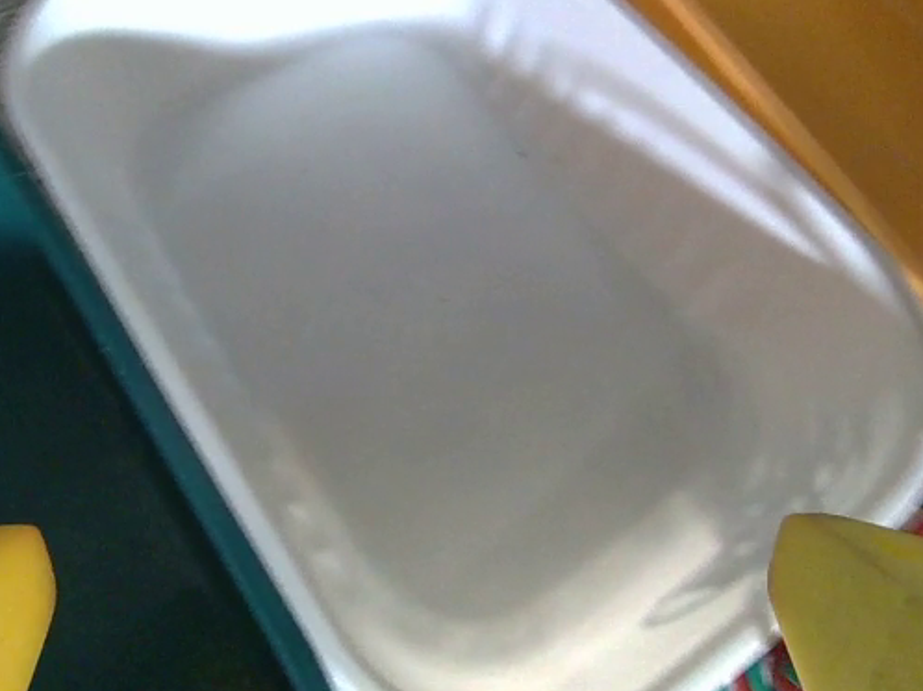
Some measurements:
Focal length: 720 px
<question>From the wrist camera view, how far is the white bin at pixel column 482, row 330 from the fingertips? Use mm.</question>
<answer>145 mm</answer>
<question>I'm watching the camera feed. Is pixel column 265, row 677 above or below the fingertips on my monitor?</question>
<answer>below</answer>
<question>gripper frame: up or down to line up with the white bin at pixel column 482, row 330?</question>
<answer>down</answer>
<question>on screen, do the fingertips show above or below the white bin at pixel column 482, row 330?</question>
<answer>below</answer>
